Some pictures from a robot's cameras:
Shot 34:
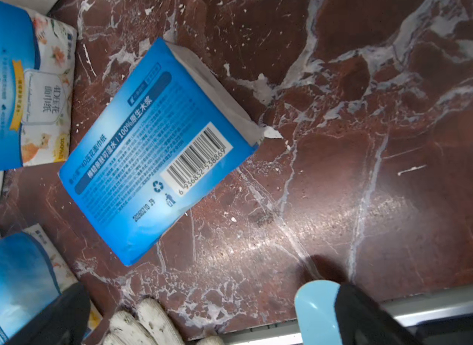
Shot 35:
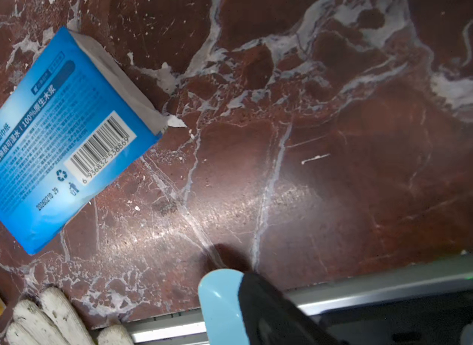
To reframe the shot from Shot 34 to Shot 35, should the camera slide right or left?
right
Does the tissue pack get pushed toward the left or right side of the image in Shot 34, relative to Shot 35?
right
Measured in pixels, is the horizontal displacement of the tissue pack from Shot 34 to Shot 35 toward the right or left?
left
